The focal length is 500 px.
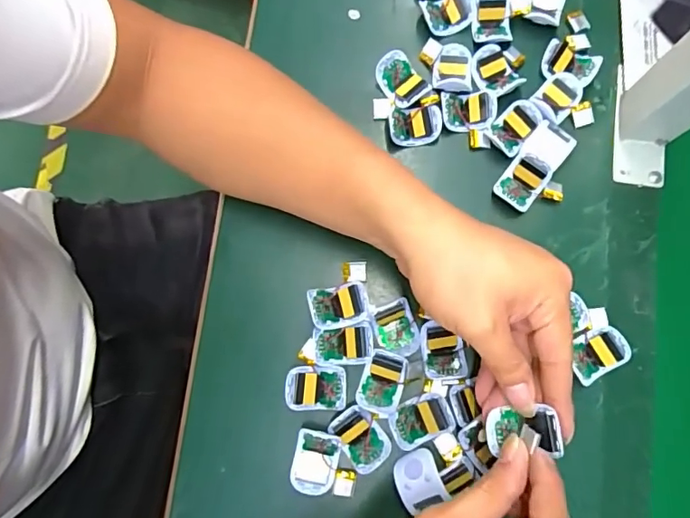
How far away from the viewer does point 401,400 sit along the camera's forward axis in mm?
358

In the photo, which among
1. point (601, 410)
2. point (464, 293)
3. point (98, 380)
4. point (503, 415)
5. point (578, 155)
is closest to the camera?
point (464, 293)

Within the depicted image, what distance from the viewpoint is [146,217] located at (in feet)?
1.784

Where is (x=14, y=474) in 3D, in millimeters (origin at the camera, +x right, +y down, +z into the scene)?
(-242, 158, 386)

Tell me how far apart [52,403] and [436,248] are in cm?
33.0

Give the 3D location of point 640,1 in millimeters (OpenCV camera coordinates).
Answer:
(241, -210, 398)

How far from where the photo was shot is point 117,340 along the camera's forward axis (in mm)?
474

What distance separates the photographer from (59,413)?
418 mm

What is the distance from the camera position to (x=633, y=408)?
0.349 metres

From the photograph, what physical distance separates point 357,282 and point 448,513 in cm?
16.7

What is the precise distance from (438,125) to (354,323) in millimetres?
163

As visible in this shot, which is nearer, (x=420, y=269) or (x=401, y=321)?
(x=420, y=269)

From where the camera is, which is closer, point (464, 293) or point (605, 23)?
point (464, 293)

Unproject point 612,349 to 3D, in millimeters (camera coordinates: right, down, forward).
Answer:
(189, 63, 345)

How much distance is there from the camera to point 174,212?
1.815ft

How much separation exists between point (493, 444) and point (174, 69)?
0.306 meters

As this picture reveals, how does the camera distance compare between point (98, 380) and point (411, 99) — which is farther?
point (98, 380)

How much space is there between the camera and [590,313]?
35.9 centimetres

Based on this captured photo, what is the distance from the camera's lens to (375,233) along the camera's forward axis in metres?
0.303

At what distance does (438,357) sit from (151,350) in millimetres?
298

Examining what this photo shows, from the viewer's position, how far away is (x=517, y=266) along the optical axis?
0.267 meters

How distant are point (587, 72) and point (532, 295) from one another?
0.712ft

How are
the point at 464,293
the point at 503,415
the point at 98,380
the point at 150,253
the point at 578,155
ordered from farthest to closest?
the point at 150,253, the point at 98,380, the point at 578,155, the point at 503,415, the point at 464,293
